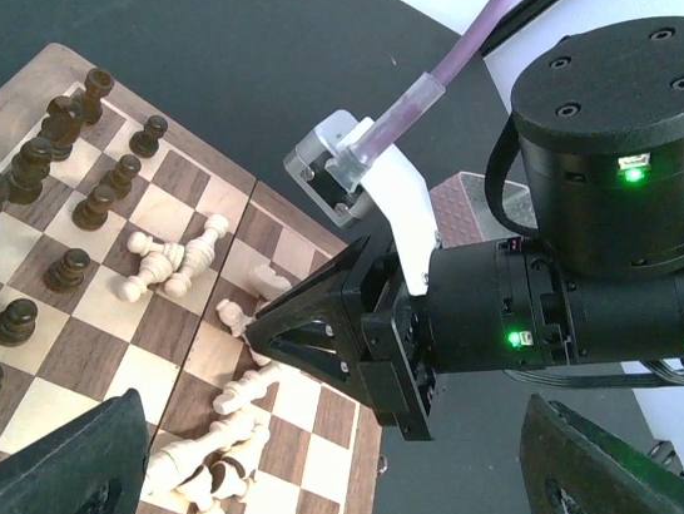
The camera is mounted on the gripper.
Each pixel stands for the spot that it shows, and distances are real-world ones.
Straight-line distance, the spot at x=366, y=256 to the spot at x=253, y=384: 10.2 cm.
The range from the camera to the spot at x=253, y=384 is 27.1 cm.
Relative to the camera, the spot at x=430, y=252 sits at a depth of 21.0 cm.
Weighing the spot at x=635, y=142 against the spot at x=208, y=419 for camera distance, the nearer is the spot at x=635, y=142.
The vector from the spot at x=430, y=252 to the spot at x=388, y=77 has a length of 44.3 cm.
